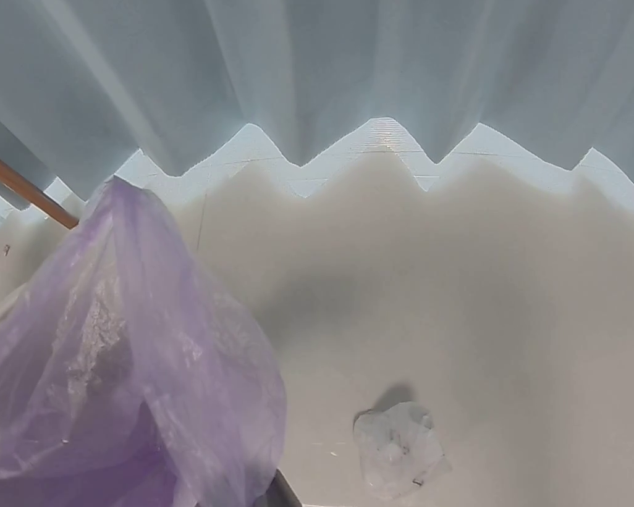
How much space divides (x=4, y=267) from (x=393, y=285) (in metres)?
0.759

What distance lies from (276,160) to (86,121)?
320 millimetres

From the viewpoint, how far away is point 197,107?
0.431 meters

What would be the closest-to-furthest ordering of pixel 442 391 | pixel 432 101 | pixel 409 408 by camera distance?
pixel 409 408
pixel 442 391
pixel 432 101

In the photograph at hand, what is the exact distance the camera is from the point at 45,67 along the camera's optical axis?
318 mm

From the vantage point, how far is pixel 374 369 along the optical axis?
0.374m

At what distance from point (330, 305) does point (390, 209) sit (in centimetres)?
17.3

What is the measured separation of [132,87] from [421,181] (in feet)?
1.404

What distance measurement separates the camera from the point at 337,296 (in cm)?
42.0

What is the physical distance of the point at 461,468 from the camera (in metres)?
0.316

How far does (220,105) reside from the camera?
0.458 metres

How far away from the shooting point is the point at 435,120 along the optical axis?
1.425 ft

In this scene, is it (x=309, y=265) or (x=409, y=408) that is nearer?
(x=409, y=408)

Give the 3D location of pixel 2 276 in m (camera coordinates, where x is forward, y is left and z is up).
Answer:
(0.467, 0.651, -0.019)

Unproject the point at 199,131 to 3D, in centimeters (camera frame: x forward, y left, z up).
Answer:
(46.0, 17.2, 19.3)

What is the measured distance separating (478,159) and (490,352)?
0.320 m

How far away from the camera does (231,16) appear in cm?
32.1

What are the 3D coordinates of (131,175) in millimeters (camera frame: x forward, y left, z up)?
(555, 351, 165)

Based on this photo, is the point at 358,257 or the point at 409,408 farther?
the point at 358,257

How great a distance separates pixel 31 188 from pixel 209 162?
316mm

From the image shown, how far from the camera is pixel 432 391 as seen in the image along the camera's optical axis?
0.360 metres

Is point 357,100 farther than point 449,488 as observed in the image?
Yes

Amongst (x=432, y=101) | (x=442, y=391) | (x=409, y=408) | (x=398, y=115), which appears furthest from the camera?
(x=398, y=115)
